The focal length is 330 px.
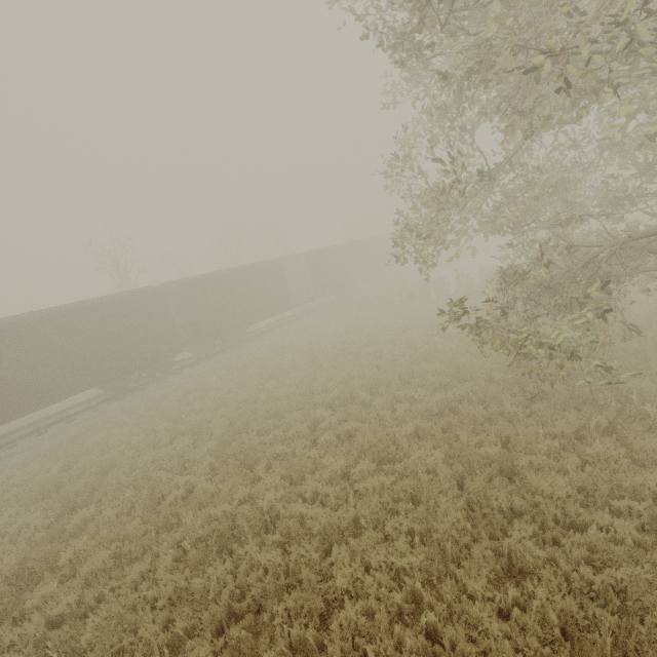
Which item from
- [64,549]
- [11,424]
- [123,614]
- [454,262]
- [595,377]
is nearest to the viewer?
[123,614]

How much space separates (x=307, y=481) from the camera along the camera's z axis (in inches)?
300

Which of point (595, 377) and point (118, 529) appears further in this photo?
point (595, 377)

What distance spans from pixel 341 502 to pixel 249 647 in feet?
9.27

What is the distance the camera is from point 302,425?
10359mm

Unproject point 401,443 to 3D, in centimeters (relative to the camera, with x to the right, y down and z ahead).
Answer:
(177, 279, 794)

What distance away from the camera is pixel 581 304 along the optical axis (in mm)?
6066

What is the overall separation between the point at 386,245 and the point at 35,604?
1375 inches

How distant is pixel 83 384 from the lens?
578 inches

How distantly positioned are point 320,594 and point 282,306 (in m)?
19.9

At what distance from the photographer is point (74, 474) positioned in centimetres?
1077

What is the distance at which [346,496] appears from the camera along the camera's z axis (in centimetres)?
735

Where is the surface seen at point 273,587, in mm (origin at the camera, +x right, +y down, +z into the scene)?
(-884, 4173, 5289)

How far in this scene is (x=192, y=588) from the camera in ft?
17.8

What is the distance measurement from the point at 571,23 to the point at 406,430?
339 inches

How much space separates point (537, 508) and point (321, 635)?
396 cm

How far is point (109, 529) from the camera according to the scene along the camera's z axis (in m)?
7.55

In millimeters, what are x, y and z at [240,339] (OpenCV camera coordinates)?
(-5916, 726, 22141)

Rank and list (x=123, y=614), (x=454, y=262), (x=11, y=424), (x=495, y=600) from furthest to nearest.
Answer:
1. (x=454, y=262)
2. (x=11, y=424)
3. (x=123, y=614)
4. (x=495, y=600)

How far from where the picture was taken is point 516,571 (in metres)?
5.05

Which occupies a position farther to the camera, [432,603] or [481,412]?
[481,412]

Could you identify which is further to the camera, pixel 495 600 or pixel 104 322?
pixel 104 322

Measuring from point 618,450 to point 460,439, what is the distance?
2.86m
